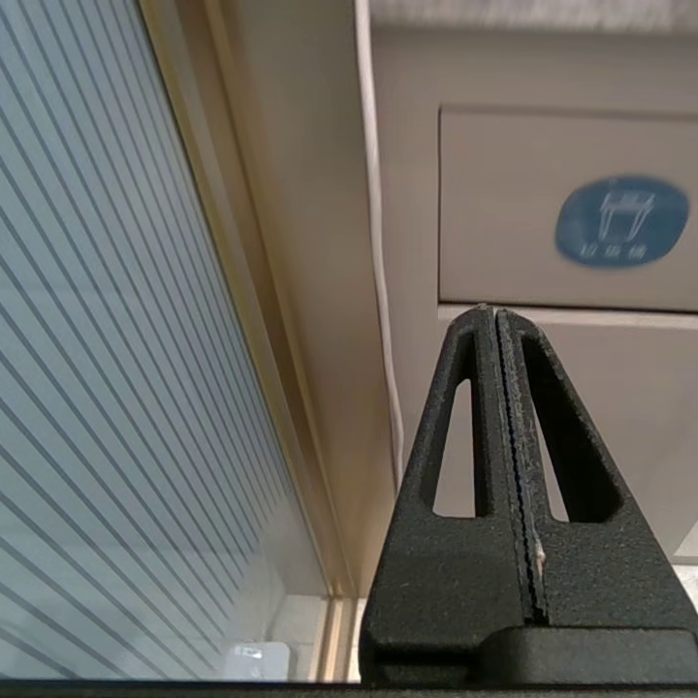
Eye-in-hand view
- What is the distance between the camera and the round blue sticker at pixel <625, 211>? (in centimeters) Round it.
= 47
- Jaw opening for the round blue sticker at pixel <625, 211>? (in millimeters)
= 96
